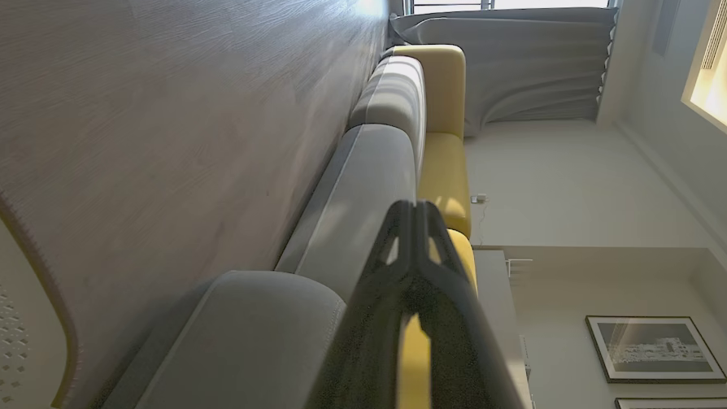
1. The spot at pixel column 288, row 225 vs the spot at pixel column 716, row 336, which is nearer the lens?
the spot at pixel column 288, row 225
2. The spot at pixel column 341, row 61 vs the spot at pixel column 658, row 106, which is nearer the lens?
the spot at pixel column 341, row 61
3. The spot at pixel column 510, row 321 vs the spot at pixel column 176, row 189, which is nearer the lens?
the spot at pixel column 176, row 189
4. Depth estimate for the spot at pixel column 299, row 17, please. Use m.
1.36 metres
5. How far is the spot at pixel column 176, row 189 away from the spot at pixel column 716, row 336? Use m.
2.91 metres
